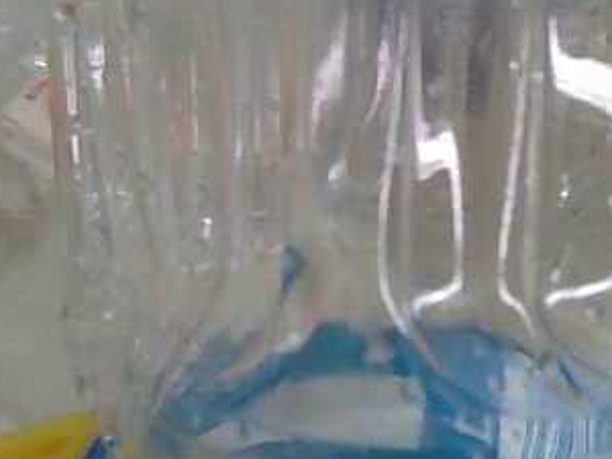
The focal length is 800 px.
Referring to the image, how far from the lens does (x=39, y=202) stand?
395 millimetres

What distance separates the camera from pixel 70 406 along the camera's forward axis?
0.355 metres

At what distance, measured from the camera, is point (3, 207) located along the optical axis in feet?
1.265

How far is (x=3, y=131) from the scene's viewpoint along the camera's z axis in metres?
0.340

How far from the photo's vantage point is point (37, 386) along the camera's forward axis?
0.352 meters

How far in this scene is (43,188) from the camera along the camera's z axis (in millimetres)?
400

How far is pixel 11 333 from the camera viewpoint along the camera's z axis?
35.8 cm

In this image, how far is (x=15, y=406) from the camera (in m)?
0.344

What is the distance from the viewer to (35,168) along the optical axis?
1.323 feet
